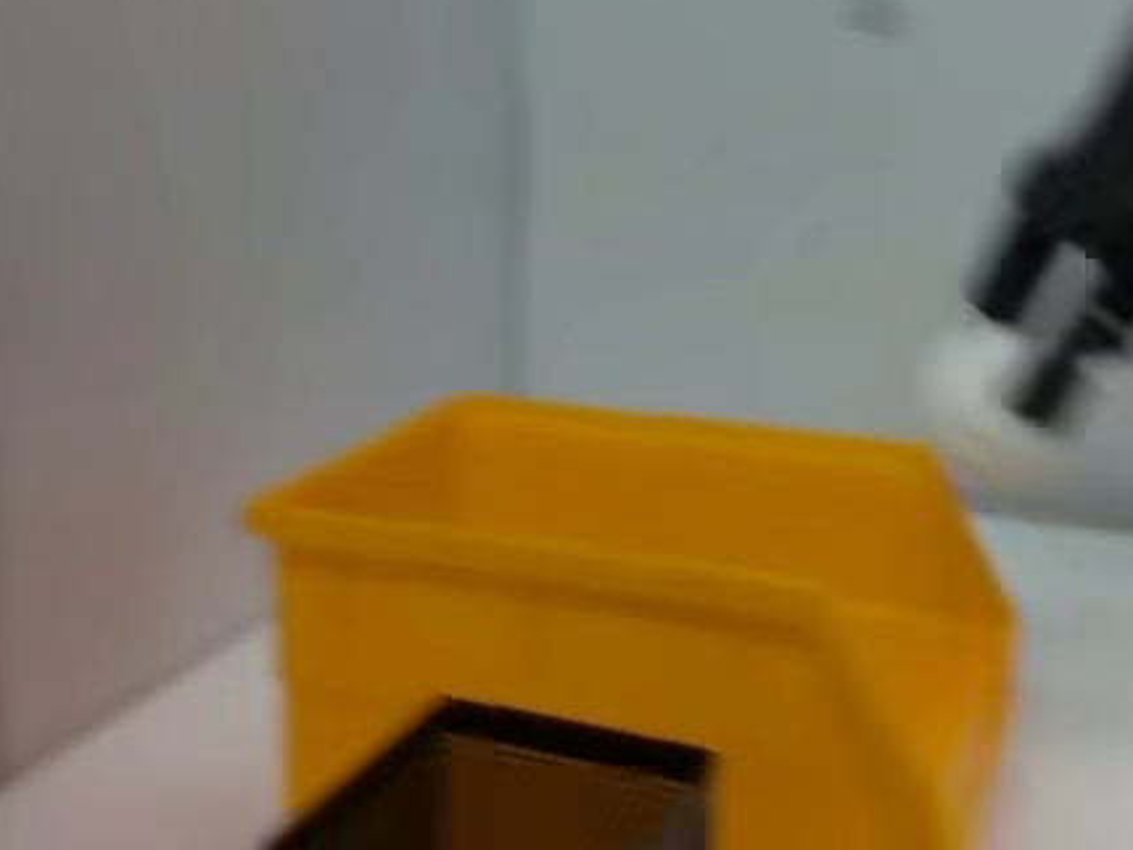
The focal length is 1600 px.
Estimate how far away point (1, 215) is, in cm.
54.1
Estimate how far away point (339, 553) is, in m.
0.481
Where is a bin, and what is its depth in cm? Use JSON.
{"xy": [637, 560], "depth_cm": 44.3}
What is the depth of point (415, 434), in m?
0.573
